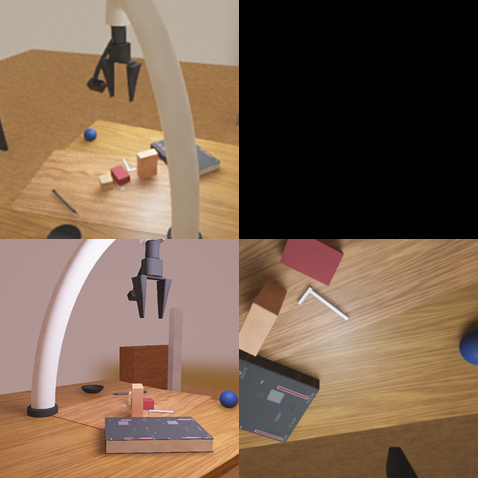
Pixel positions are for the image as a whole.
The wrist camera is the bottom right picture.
Figure out whether the box at column 260, row 318 lies left or right of the hand.
A) left B) right
=> A
Identify the one nearer the gripper fingertips: the block at column 312, row 258 or the ball.
A) the ball B) the block
=> B
how far do I still have to push forward to be even with the box at column 260, row 318
A) 0.192 m B) 0.107 m
=> A
The book sits on which side of the fingers, left or right?
A) right B) left
=> B
How far into the scene is the hex key, counting from the camera?
A) 0.349 m B) 0.813 m C) 0.533 m D) 1.240 m
=> A
how far do I still have to push forward to be even with the book
A) 0.055 m B) 0.255 m C) 0.092 m D) 0.153 m
=> B
In the left-right direction, how far is the hex key from the fingers?
=> Right 0.007 m
